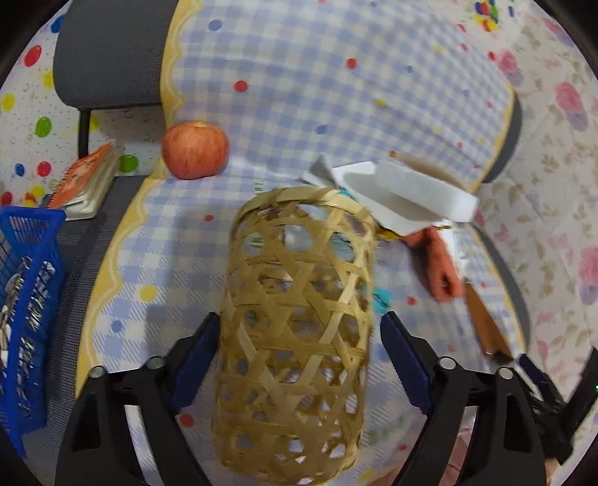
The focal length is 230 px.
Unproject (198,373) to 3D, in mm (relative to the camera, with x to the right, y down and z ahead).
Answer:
(-41, 48, 78)

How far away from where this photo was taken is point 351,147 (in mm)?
294

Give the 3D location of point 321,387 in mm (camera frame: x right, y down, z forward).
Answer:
(8, 49, 75)

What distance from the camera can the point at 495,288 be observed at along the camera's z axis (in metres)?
0.29

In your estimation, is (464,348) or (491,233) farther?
(491,233)

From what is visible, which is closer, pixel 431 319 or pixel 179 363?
pixel 179 363

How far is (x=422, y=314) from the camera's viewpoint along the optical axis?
7.54 inches

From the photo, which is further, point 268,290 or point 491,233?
point 491,233

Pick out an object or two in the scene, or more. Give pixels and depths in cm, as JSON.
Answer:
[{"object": "apple", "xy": [194, 149], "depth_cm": 20.4}, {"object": "woven basket", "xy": [295, 336], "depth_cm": 8.1}, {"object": "white sponge", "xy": [422, 186], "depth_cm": 18.5}]

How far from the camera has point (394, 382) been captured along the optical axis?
0.13m

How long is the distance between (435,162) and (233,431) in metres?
0.43

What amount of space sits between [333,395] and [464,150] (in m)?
0.44

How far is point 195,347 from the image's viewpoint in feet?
0.26

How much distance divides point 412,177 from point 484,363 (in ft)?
0.78

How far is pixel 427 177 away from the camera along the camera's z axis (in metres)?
0.18

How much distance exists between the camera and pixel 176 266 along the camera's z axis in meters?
0.16

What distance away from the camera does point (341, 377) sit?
8.2 centimetres

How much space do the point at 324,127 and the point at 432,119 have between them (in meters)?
0.18
